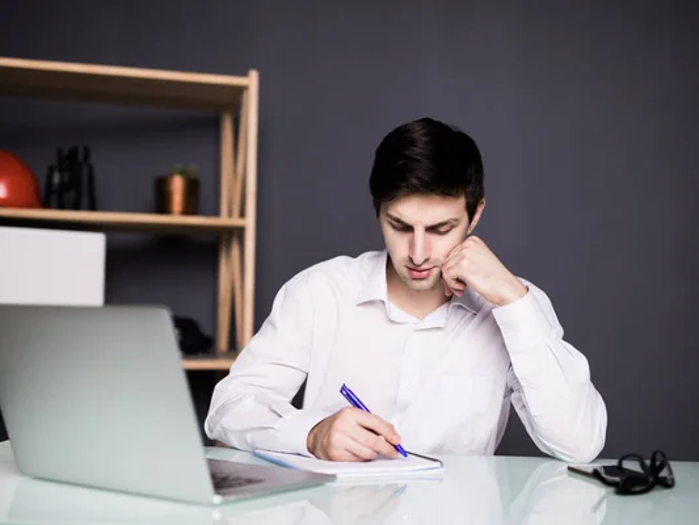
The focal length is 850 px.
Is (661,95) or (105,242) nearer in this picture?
(105,242)

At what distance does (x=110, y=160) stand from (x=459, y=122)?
4.15 feet

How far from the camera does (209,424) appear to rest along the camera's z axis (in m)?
1.68

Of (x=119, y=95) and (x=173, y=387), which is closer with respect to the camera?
(x=173, y=387)

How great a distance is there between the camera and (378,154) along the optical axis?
6.30ft

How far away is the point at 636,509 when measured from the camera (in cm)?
108

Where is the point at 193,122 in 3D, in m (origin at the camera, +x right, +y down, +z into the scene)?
(-0.55, -0.49, 3.01)

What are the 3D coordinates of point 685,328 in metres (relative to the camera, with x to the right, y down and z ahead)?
(1.27, 0.25, 3.22)

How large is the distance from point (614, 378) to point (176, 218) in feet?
5.67

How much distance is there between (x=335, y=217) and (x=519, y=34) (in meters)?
0.99

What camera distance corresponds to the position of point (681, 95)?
3.26 metres

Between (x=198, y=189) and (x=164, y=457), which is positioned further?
(x=198, y=189)

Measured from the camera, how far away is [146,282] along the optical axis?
295 centimetres

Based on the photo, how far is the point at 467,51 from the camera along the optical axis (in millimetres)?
3191

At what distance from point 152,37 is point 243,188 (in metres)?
0.67

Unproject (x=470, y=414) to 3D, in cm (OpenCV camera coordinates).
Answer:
(27, 34, 191)

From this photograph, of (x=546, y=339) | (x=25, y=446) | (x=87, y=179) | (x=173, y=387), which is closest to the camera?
(x=173, y=387)

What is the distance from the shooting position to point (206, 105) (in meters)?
2.90

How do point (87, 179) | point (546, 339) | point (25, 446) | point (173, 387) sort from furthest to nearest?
point (87, 179) → point (546, 339) → point (25, 446) → point (173, 387)

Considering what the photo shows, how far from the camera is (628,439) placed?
3.17 m

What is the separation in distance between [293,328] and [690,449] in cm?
195

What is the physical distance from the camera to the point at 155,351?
917mm

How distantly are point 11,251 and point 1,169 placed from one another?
0.24m
